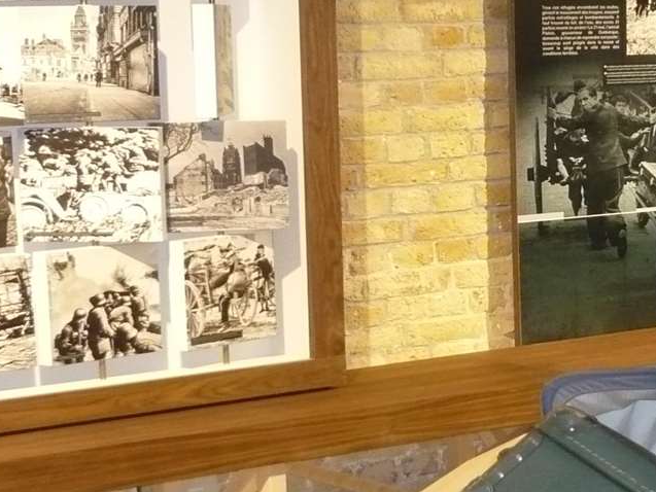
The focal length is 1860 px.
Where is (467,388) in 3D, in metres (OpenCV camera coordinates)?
(0.38, 0.40, 5.13)

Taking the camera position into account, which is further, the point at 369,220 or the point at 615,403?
the point at 369,220

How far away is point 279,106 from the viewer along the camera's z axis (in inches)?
203

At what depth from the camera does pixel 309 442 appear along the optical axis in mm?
4896

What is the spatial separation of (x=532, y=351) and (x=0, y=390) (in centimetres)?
162

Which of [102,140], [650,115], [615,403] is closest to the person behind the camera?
[615,403]

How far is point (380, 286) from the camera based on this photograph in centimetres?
556

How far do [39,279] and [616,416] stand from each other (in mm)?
1806

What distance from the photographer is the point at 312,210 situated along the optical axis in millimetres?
5182

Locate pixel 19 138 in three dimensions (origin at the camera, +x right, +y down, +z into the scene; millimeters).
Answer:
(-784, -274, 4889)

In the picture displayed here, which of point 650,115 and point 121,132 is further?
point 650,115

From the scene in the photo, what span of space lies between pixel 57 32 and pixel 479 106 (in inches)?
54.9

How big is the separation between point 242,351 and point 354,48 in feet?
3.08

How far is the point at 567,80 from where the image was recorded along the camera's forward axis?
18.7 ft

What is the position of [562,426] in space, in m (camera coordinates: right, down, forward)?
(0.41, 0.32, 3.23)

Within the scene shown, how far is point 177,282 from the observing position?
5.13 m

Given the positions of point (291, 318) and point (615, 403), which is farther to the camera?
point (291, 318)

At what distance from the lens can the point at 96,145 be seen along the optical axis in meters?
4.97

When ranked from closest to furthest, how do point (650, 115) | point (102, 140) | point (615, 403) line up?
point (615, 403) < point (102, 140) < point (650, 115)

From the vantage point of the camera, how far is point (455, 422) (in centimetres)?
510

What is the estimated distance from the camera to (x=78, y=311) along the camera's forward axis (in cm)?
502

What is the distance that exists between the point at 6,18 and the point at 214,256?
0.85 metres

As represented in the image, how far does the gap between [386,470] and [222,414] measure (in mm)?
1030
